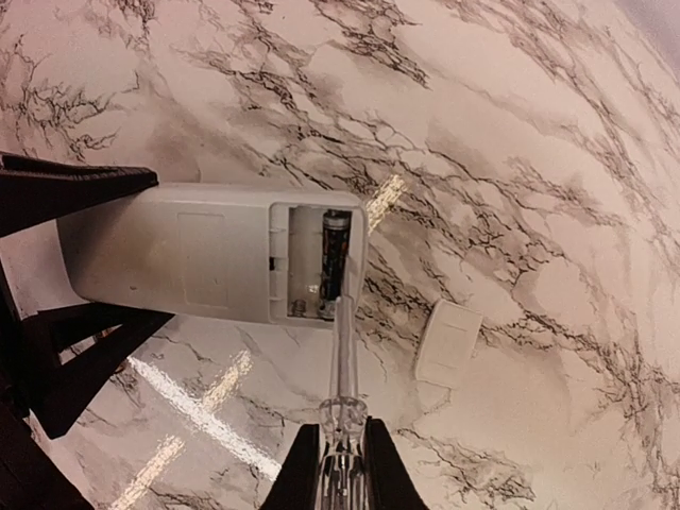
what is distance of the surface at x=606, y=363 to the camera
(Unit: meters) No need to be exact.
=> Its depth is about 0.22 meters.
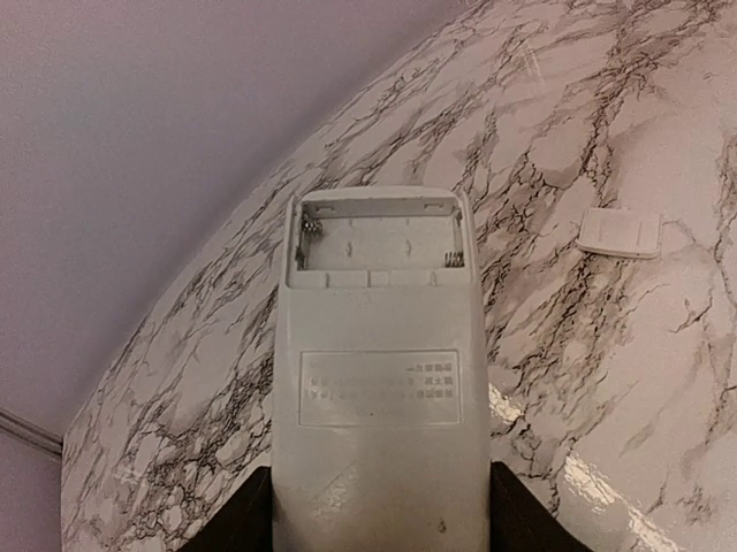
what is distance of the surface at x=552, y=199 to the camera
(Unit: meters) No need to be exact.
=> Its depth is about 0.23 meters.
